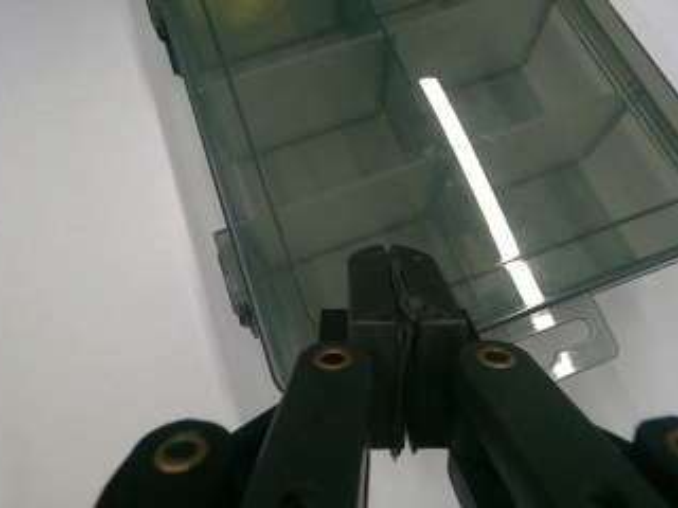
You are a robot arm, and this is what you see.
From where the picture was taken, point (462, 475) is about 7 centimeters away.
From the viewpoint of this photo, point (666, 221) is 12 centimeters away.
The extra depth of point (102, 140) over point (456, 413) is 12 centimeters.
